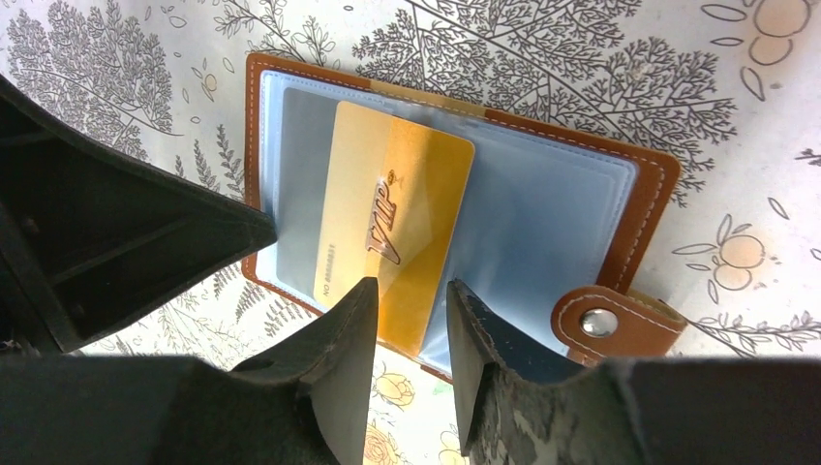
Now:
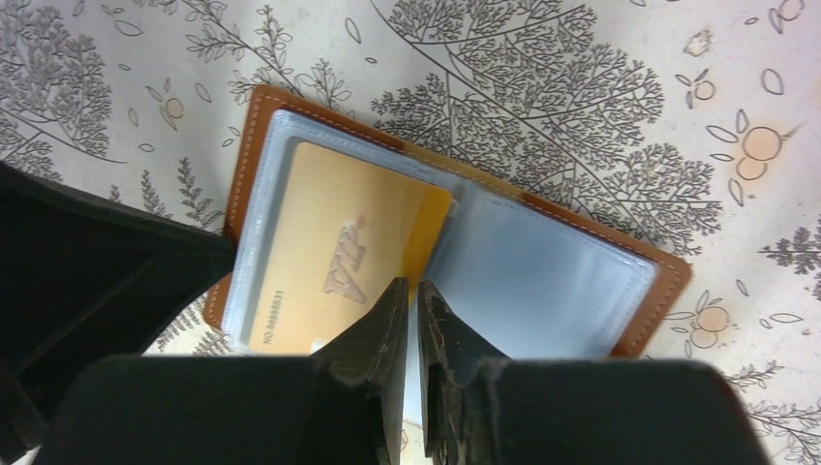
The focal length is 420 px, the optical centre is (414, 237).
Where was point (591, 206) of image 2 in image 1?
[571, 124]
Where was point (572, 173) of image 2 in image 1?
[547, 89]
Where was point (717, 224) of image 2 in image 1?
[732, 127]
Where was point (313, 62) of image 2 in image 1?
[303, 20]
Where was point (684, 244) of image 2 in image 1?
[689, 158]
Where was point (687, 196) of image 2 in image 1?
[687, 97]
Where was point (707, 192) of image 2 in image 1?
[712, 88]
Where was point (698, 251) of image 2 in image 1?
[710, 165]
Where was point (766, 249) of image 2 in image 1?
[807, 153]
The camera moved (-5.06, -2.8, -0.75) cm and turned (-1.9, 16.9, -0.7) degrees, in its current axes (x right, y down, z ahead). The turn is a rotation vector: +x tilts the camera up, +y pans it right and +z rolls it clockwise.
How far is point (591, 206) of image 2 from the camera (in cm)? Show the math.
In image 1: (571, 124)
Lens distortion: small
Without the rotation = (571, 124) rotated by (1.9, -16.9, 0.7) degrees = (443, 117)
Shift in x = 443 − 591 = -148 px
Pixels from centre = 443 − 414 = 29 px
Depth = (focal length × move right − pixels from centre × move ahead) ÷ shift = (420 × (-5.06) − 29 × (-0.75)) ÷ (-148) = (-2125.2 − (-21.75)) ÷ (-148) = -2103.45 ÷ (-148) = 14.2 cm
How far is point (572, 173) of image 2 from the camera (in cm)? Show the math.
In image 1: (547, 89)
Lens distortion: small
Without the rotation = (547, 89) rotated by (1.9, -16.9, 0.7) degrees = (421, 81)
Shift in x = 421 − 572 = -151 px
Pixels from centre = 421 − 414 = 7 px
Depth = (focal length × move right − pixels from centre × move ahead) ÷ shift = (420 × (-5.06) − 7 × (-0.75)) ÷ (-151) = (-2125.2 − (-5.25)) ÷ (-151) = -2119.95 ÷ (-151) = 14.0 cm
